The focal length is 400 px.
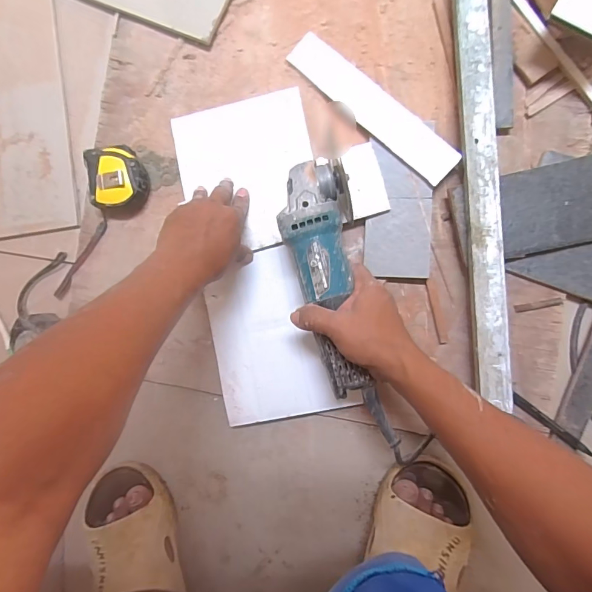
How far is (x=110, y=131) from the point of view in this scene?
52.6cm

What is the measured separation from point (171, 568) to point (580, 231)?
1.978ft

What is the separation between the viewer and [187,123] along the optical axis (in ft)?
1.66

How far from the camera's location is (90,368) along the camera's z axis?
0.23m

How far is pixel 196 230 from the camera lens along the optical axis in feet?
1.24

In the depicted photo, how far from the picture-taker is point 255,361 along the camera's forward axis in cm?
48.8

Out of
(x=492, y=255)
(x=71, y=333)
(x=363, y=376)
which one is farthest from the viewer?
(x=492, y=255)

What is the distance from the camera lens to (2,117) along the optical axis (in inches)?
21.23

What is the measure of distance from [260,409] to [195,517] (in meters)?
0.17

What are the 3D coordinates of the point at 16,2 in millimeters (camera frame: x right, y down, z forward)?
(-381, -400, 541)

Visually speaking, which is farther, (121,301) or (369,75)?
(369,75)

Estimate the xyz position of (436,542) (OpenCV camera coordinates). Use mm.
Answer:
(152, 268, 432)

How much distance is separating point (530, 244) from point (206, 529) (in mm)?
524

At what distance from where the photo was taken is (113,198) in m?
0.49

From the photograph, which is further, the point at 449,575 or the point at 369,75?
the point at 369,75

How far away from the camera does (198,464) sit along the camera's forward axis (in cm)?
51.0

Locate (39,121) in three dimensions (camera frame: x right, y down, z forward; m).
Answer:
(-0.345, -0.233, 0.533)

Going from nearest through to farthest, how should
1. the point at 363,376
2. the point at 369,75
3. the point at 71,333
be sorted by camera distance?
the point at 71,333
the point at 363,376
the point at 369,75

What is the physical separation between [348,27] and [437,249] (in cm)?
30.1

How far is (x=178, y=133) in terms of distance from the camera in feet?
1.66

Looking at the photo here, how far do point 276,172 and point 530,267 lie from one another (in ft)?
1.07

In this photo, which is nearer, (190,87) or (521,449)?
(521,449)

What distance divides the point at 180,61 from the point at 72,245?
280mm
